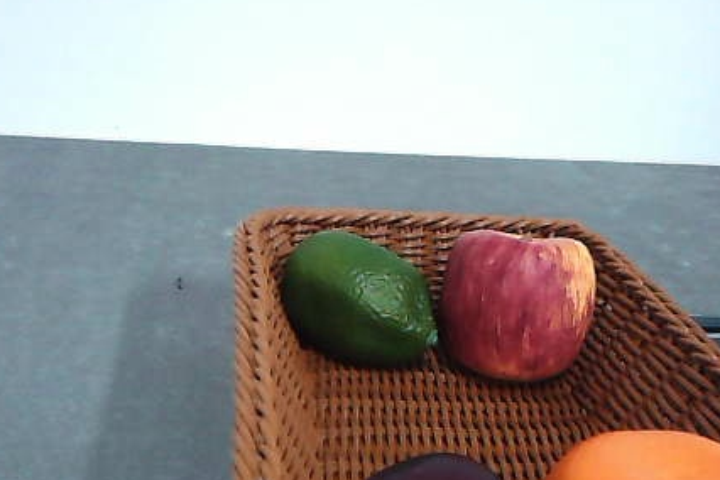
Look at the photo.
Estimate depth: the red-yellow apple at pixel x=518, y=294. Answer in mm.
About 337 millimeters.

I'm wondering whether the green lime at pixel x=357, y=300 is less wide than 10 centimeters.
Yes.

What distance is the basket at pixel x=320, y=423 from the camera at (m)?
About 0.340 meters.

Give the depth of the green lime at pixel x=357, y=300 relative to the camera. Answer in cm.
About 35.3 centimeters.

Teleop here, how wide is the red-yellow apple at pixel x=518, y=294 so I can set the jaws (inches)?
About 2.7 inches.

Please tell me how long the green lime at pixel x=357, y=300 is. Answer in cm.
About 8.0 centimeters.

